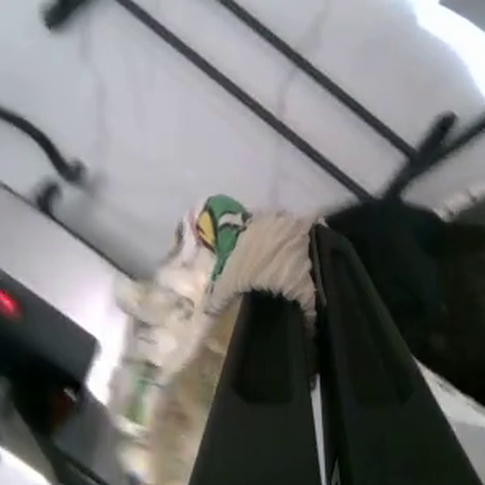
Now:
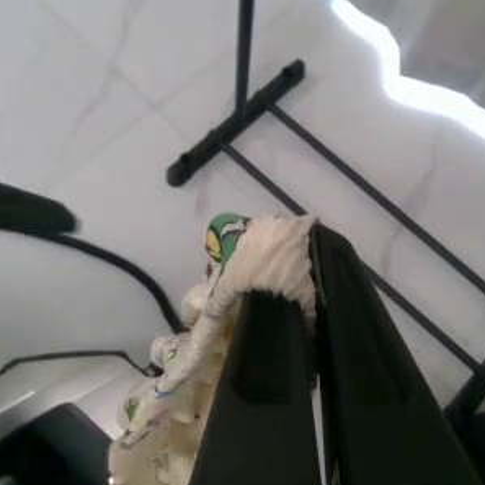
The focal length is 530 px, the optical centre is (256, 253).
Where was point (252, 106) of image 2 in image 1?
out of view
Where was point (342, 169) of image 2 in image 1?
[233, 9]
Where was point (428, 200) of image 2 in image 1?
[322, 40]
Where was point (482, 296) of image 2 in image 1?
[375, 133]
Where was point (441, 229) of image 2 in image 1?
[335, 69]
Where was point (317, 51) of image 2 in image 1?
out of view
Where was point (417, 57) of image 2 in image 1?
out of view
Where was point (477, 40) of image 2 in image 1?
out of view
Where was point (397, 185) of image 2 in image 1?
[291, 25]
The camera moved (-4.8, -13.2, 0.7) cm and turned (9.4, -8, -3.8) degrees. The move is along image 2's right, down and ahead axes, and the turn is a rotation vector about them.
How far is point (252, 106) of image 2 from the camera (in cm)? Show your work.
Same point in image 1: out of view, so can't triangulate
Depth ~ 111.9 cm
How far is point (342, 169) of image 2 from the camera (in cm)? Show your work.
Same point in image 1: (233, 9)
Lens distortion: small
Without the rotation = (233, 9) rotated by (-9.4, 8, 3.8) degrees = (319, 108)
Disparity in y = 108 - 169 = -61 px
Pixels from centre = 108 - 253 = -145 px
Depth = (focal length * move down - pixels from centre * move ahead) / disparity = (530 * (-13.2) - (-145) * 0.7) / (-61) = (-6996 - (-101.5)) / (-61) = -6894.5 / (-61) = 113.0 cm
